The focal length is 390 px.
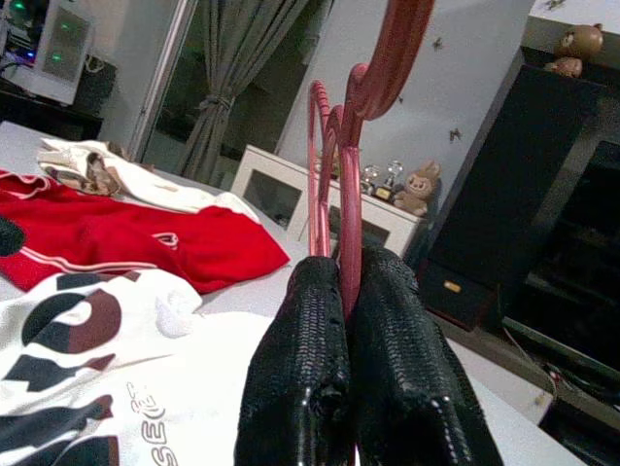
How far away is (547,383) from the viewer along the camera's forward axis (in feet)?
3.98

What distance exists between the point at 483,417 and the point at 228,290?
556 millimetres

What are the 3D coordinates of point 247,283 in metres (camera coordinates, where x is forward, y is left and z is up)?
(0.650, 0.103, -0.083)

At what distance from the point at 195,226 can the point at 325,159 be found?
63.2 cm

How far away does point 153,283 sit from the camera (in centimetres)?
38.4

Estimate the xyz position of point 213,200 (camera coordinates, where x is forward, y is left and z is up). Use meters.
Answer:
(1.000, 0.245, 0.081)

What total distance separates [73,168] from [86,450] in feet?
2.46

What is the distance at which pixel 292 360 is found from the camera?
0.06 meters

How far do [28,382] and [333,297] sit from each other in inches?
11.32

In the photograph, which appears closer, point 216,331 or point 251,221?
point 216,331

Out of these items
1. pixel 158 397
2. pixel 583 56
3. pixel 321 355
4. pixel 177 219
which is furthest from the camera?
pixel 583 56

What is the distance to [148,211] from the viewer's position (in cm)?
69.1

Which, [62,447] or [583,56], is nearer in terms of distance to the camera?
[62,447]

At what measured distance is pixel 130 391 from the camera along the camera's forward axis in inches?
11.57

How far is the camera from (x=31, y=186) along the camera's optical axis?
1.947 feet

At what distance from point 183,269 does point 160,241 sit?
52 mm

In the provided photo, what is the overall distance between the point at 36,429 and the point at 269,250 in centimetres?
58.0

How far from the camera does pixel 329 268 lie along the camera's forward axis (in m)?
0.08

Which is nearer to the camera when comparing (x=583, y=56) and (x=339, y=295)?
(x=339, y=295)

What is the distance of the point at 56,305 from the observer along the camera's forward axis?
1.090 feet

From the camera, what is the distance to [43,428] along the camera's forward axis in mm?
238

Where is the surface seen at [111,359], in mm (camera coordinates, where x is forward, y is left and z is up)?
(318, 160, -102)

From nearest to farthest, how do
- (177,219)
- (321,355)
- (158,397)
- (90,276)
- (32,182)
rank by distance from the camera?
(321,355), (158,397), (90,276), (32,182), (177,219)
